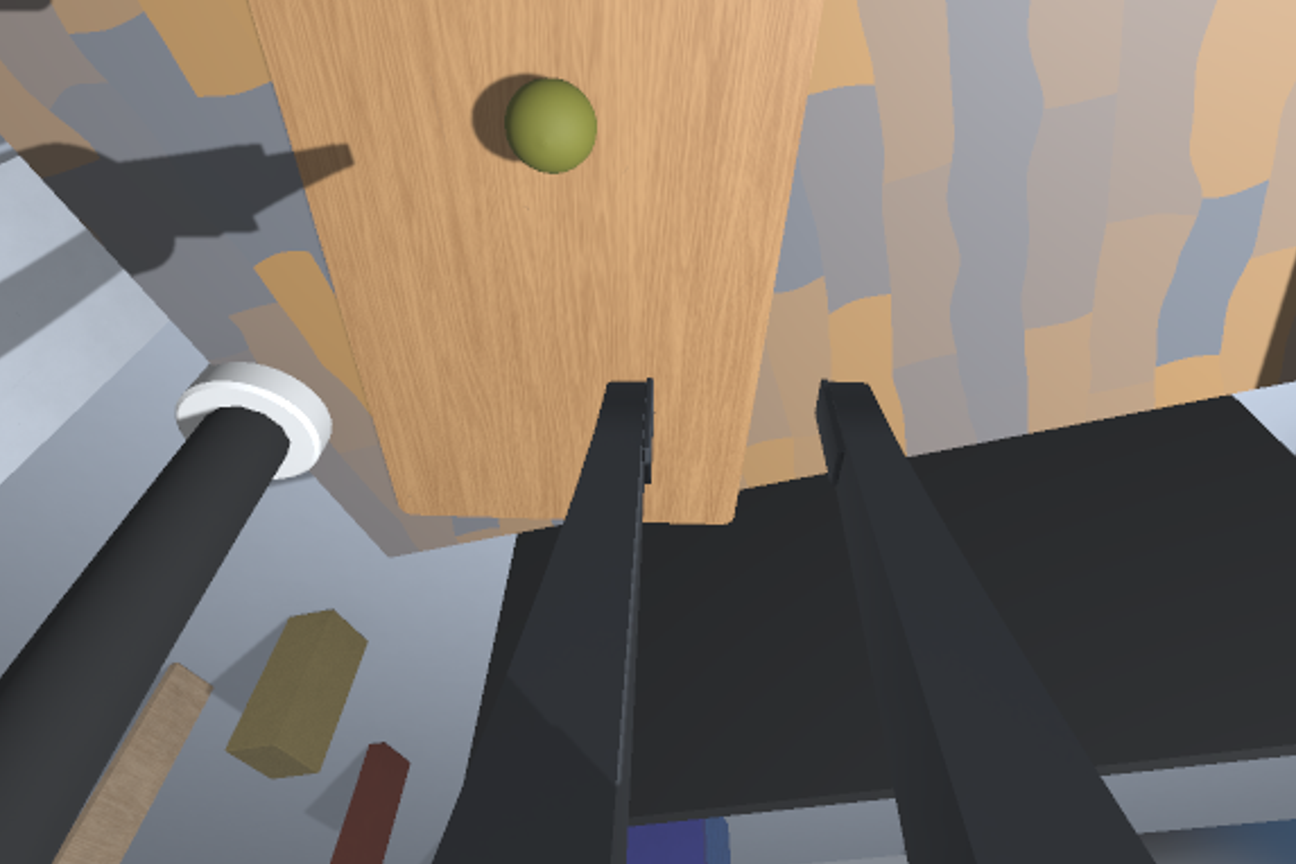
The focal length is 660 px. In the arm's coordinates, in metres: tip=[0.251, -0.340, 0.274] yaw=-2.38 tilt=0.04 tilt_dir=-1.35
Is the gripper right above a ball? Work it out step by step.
Ball: pixel (550, 125)
Where the gripper would land: (692, 55)
Offset right in the image ≈ -0.063 m
Offset up in the image ≈ -0.018 m
Image right, in the arm's axes = (cos(yaw), sin(yaw)) = (cos(-2.38), sin(-2.38)) = (-0.724, -0.690)
Image up, in the arm's axes = (-sin(yaw), cos(yaw)) = (0.690, -0.724)
Move = offset right × image right + offset up × image up = -0.063 × (-0.724, -0.690) + (-0.018) × (0.690, -0.724) = (0.033, 0.057) m
Target = tip + move = (0.251, -0.340) + (0.033, 0.057) = (0.284, -0.283) m
Length of the move = √(0.033² + 0.057²) = 0.066 m
Lined up (within 0.02 m)? 0.066 ≥ 0.02, so no
